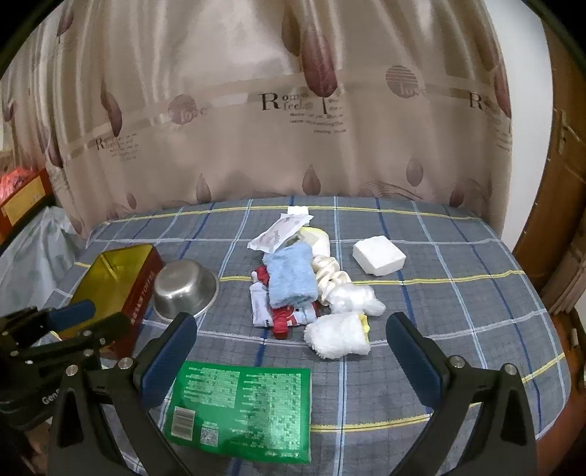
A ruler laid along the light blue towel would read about 8.8 cm.
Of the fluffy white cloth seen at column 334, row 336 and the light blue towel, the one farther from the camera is the light blue towel.
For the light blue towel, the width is 6.2 cm.
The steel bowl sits 31.2 cm from the camera.
